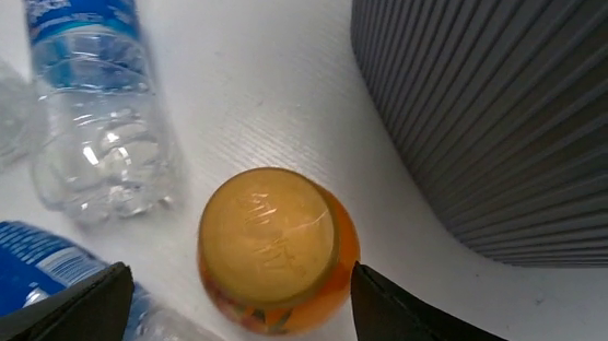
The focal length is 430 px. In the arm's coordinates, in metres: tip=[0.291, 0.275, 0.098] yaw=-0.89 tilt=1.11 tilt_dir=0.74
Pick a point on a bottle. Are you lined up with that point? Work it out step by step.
Bottle: pixel (103, 165)
Where the gripper would land if it went straight down: (240, 274)
Gap right in the image ≈ -0.070 m
Gap up in the image ≈ 0.054 m
Image right, in the arm's axes = (cos(yaw), sin(yaw)) = (cos(-0.89), sin(-0.89)) = (0.629, -0.777)
Image up, in the arm's axes = (-sin(yaw), cos(yaw)) = (0.777, 0.629)
Move = gap right · image right + gap up · image up = -0.070 · (0.629, -0.777) + 0.054 · (0.777, 0.629) = (-0.002, 0.088) m
Target = tip + move = (0.291, 0.275) + (-0.002, 0.088) = (0.289, 0.363) m
Distance to move = √((-0.002)² + 0.088²) = 0.088 m
Lined up (within 0.02 m)? 0.088 ≥ 0.02, so no
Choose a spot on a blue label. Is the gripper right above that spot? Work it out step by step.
Blue label: pixel (15, 265)
Where the gripper would land if it went straight down: (240, 274)
Gap right in the image ≈ -0.100 m
Gap up in the image ≈ 0.007 m
Image right, in the arm's axes = (cos(yaw), sin(yaw)) = (cos(-0.89), sin(-0.89)) = (0.629, -0.777)
Image up, in the arm's axes = (-sin(yaw), cos(yaw)) = (0.777, 0.629)
Move = gap right · image right + gap up · image up = -0.100 · (0.629, -0.777) + 0.007 · (0.777, 0.629) = (-0.057, 0.082) m
Target = tip + move = (0.291, 0.275) + (-0.057, 0.082) = (0.234, 0.357) m
Distance to move = √((-0.057)² + 0.082²) = 0.100 m
Lined up (within 0.02 m)? 0.100 ≥ 0.02, so no
